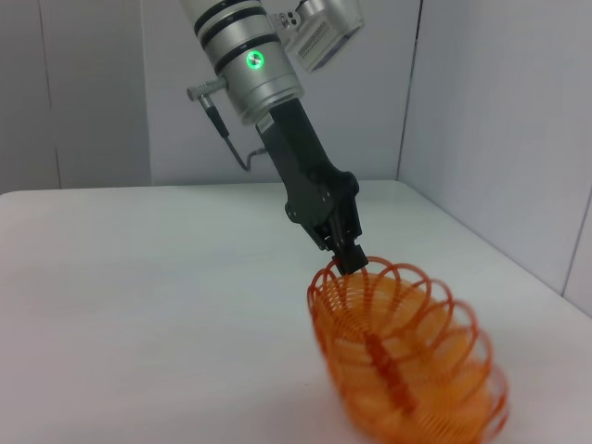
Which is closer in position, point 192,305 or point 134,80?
point 192,305

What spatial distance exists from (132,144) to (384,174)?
1.757 ft

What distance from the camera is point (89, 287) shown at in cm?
55.0

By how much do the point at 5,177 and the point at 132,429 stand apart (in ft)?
2.980

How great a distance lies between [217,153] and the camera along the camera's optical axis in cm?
83.3

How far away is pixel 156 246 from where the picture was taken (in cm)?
64.1

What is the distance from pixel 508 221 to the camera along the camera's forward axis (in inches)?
25.77

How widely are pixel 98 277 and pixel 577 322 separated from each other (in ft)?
1.543

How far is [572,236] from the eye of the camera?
1.851 feet

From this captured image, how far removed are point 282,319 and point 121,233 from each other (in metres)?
0.258

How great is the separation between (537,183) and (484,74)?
0.509 feet

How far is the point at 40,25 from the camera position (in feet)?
3.343

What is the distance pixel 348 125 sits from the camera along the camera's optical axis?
85.5 cm

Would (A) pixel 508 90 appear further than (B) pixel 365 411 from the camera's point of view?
Yes

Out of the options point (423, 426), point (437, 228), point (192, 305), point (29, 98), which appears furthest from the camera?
point (29, 98)

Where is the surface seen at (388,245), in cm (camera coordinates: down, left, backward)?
(2.9, -11.2, -67.9)

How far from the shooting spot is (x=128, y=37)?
1055 millimetres

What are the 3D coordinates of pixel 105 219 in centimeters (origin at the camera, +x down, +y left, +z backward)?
(-0.3, 23.6, -70.2)

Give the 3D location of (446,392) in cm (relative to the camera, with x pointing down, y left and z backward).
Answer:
(11.9, -10.5, -39.3)

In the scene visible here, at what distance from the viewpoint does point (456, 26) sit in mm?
722

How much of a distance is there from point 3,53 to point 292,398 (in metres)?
0.913

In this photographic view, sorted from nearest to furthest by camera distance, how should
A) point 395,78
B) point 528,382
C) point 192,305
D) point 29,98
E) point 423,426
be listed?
point 423,426, point 528,382, point 192,305, point 395,78, point 29,98

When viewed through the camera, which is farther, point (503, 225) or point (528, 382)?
point (503, 225)
